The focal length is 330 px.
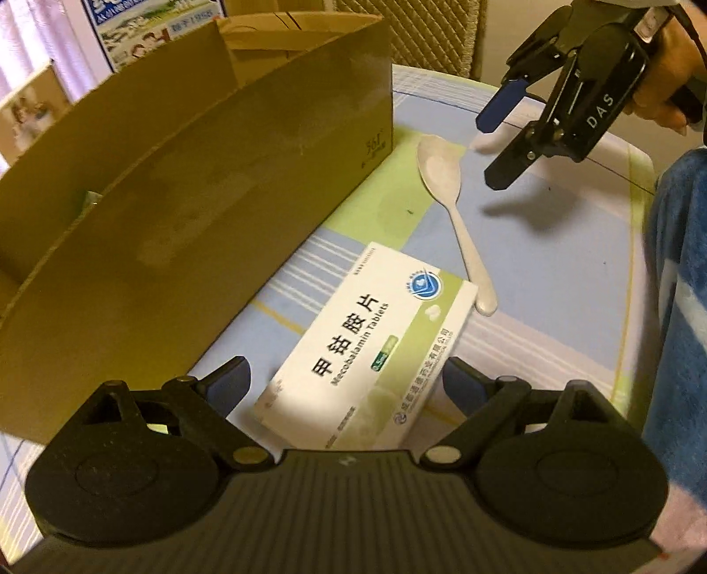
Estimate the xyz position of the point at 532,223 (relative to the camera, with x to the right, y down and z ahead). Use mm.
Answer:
(139, -47, 223)

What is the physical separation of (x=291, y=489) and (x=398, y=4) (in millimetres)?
1017

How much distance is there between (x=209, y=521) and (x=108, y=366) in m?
0.133

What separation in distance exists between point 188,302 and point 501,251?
0.666 ft

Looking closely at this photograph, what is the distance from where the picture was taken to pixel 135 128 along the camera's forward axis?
24.2cm

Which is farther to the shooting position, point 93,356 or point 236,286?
point 236,286

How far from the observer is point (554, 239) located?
21.4 cm

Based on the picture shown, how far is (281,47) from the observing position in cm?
23.7

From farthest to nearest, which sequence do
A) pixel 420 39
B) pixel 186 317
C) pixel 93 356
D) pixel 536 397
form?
1. pixel 420 39
2. pixel 186 317
3. pixel 93 356
4. pixel 536 397

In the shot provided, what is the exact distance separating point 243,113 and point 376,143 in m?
0.132

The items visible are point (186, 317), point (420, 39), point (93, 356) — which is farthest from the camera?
point (420, 39)

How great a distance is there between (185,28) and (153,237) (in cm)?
53.2

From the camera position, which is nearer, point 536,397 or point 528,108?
point 536,397

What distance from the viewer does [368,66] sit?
0.586 feet

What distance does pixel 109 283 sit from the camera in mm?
114

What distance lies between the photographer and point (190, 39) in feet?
0.753

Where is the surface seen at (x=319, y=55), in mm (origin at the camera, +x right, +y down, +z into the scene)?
(-17, -122, 144)

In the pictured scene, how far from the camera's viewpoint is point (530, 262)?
20.6cm

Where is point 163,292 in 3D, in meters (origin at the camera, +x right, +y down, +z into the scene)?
(-0.094, 0.004, 0.145)

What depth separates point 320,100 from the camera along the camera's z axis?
0.165 m

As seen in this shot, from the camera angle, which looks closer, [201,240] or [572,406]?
[572,406]

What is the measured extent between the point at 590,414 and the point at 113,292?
18.2 cm

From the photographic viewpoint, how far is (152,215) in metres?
0.119
